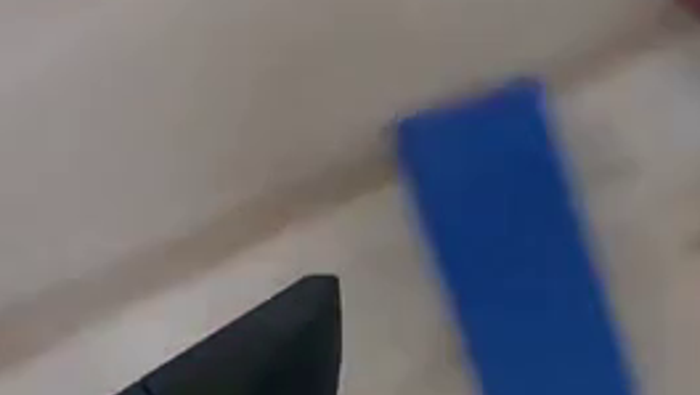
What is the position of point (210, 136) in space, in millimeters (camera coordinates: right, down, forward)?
(-23, -10, 148)

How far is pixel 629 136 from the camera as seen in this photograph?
0.138 metres

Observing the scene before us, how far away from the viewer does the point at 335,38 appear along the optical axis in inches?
5.60

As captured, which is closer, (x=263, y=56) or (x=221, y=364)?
(x=221, y=364)

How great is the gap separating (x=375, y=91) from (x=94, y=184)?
1.98 inches

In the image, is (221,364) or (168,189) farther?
(168,189)

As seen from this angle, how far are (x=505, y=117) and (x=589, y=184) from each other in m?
0.024

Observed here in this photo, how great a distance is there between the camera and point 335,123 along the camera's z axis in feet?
0.475

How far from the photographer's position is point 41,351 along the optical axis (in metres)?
0.159

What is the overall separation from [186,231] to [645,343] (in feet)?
0.266

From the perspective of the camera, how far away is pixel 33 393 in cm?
16.1

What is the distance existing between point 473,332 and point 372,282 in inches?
0.86

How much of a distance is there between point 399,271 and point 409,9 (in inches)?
1.74

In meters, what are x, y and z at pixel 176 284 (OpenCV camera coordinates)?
(-0.029, 0.015, 0.153)

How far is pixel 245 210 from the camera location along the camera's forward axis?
0.490 feet

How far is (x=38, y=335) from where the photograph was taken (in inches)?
6.24

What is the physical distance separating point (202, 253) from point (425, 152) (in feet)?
0.149

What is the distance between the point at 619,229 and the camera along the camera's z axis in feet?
0.463

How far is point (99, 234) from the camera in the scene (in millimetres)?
154

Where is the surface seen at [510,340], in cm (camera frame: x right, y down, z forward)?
(2.5, 2.3, 13.4)
